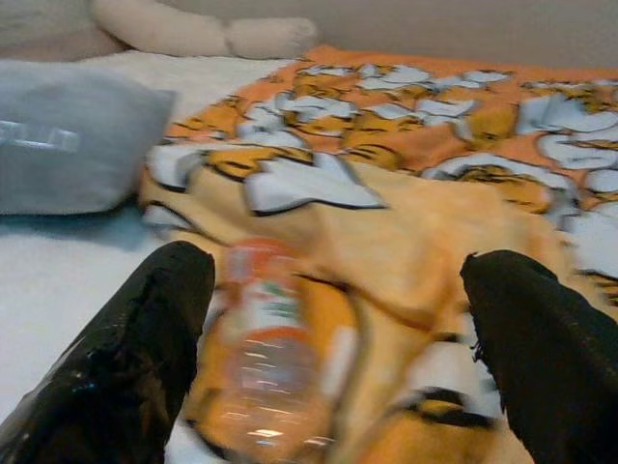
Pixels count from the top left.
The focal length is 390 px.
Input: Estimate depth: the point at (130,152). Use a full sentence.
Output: The point at (130,152) has a depth from the camera of 402 mm.
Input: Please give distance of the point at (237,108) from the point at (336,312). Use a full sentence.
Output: The estimated distance from the point at (336,312) to the point at (237,108) is 574 mm.
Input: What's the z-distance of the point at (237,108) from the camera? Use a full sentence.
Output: Looking through the camera, the point at (237,108) is about 737 mm away.
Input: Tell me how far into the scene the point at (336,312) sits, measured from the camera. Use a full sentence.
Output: The point at (336,312) appears at a camera distance of 261 mm.
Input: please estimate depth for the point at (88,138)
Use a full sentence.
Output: The depth of the point at (88,138) is 375 mm.
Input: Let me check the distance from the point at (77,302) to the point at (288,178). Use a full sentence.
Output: The vector from the point at (77,302) to the point at (288,178) has a length of 205 mm.
